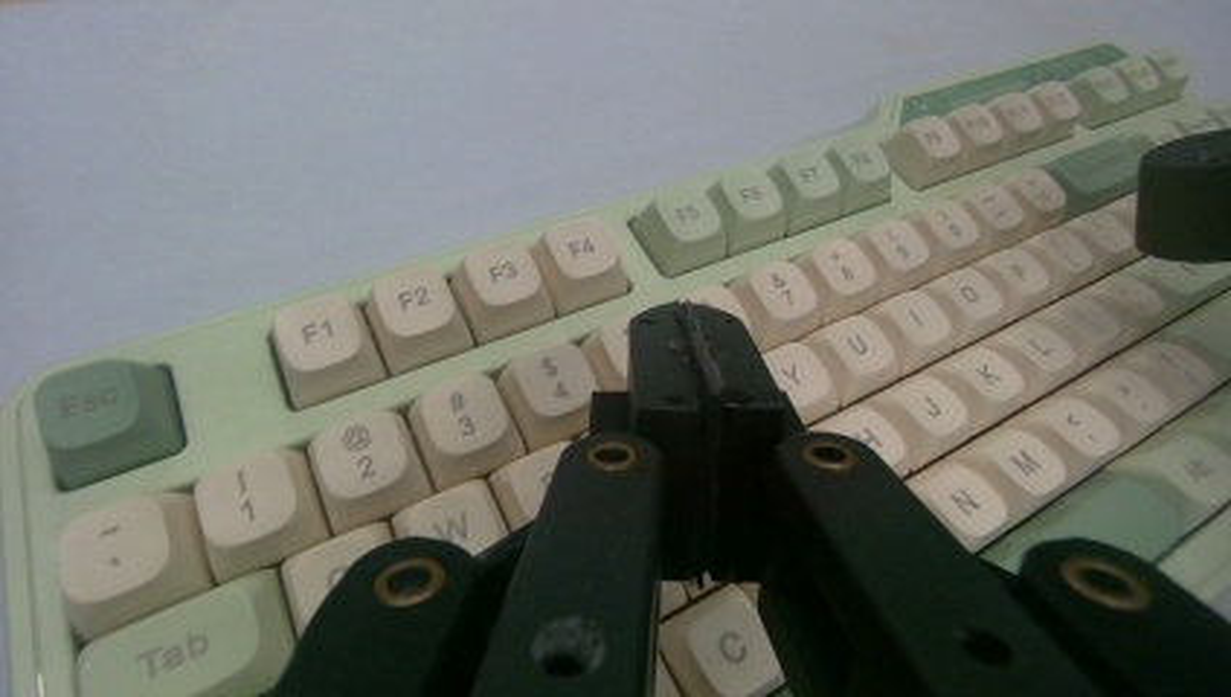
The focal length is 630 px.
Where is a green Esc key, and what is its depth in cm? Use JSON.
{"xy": [105, 402], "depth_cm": 10.7}
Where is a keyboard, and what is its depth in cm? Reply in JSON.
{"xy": [355, 416], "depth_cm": 11.3}
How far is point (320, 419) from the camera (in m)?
0.120
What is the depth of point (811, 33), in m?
0.291
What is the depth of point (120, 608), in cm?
9.4
